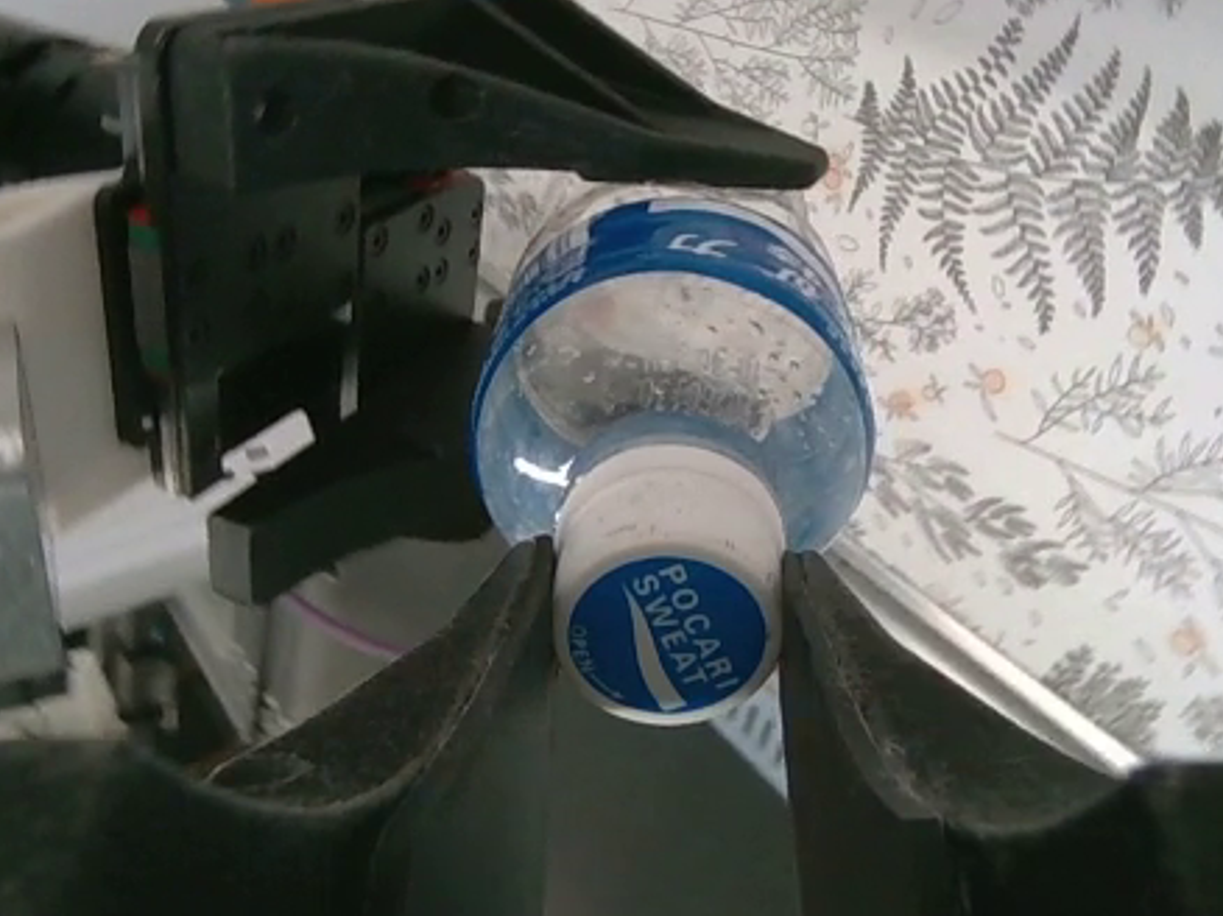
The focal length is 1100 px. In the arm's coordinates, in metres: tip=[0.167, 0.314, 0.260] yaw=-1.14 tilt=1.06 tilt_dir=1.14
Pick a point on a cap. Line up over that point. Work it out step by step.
Cap: at (665, 610)
Where the gripper would land: (673, 564)
Offset right in the picture ≈ 0.025 m
Offset up in the picture ≈ 0.005 m (as if seen from straight overhead; perspective puts the point's pixel below the landing spot)
Picture right, in the arm's axes = (cos(yaw), sin(yaw)) = (cos(-1.14), sin(-1.14)) = (0.418, -0.909)
Picture up, in the arm's axes = (-sin(yaw), cos(yaw)) = (0.909, 0.418)
Move = offset right * picture right + offset up * picture up = 0.025 * (0.418, -0.909) + 0.005 * (0.909, 0.418) = (0.015, -0.021) m
Target = tip + move = (0.167, 0.314) + (0.015, -0.021) = (0.182, 0.293) m
Distance to move = sqrt(0.015^2 + (-0.021)^2) = 0.026 m
Already lined up (within 0.02 m)? 0.026 >= 0.02, so no
